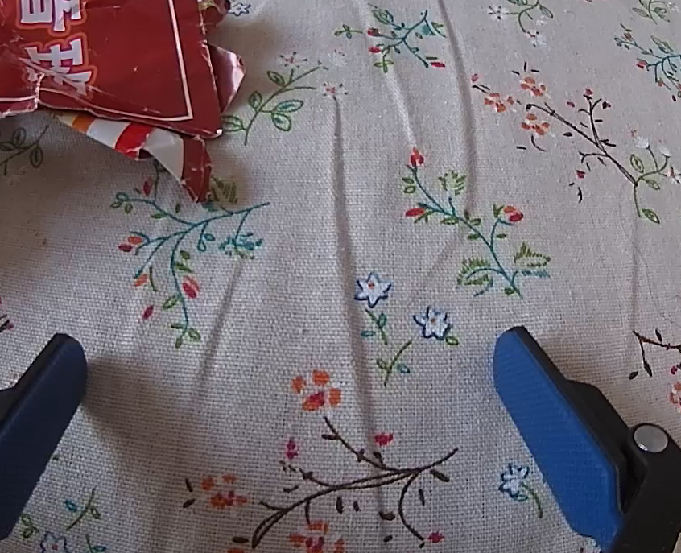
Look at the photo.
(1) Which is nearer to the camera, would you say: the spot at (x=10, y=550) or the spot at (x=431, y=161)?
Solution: The spot at (x=10, y=550).
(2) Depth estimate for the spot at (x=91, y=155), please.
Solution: 5.4 inches.
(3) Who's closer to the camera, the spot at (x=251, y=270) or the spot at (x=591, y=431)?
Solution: The spot at (x=591, y=431).
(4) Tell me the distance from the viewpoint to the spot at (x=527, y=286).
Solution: 5.1 inches.
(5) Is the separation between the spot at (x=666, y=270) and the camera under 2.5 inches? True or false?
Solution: False.
